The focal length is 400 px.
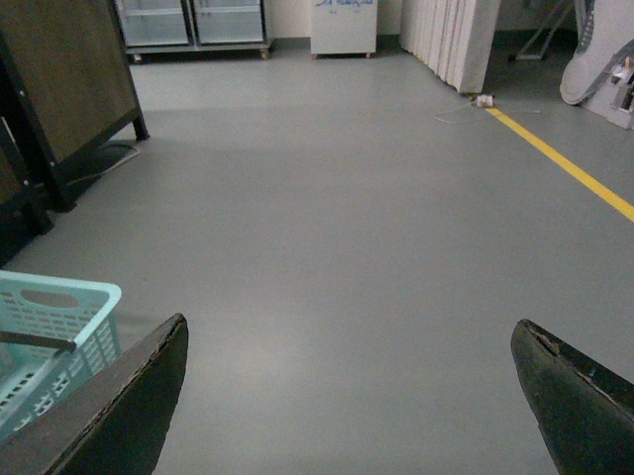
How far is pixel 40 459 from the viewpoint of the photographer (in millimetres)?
57

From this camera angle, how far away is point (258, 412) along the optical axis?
0.679 metres

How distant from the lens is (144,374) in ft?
0.251

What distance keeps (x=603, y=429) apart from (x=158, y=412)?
0.286 feet

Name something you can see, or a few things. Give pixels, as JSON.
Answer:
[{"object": "basket", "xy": [59, 292]}]

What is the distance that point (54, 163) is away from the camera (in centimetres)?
119.8

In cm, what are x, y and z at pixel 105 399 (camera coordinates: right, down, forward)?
(-3.7, 2.8, 6.9)

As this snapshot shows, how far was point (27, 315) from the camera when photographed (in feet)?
2.277

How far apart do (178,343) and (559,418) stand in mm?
85

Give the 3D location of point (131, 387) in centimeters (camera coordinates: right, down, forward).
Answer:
(-3.5, 2.7, 7.3)

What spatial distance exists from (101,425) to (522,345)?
0.091 m

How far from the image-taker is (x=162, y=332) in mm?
87

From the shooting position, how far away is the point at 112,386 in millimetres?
71

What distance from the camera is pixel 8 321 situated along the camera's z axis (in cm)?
69.8
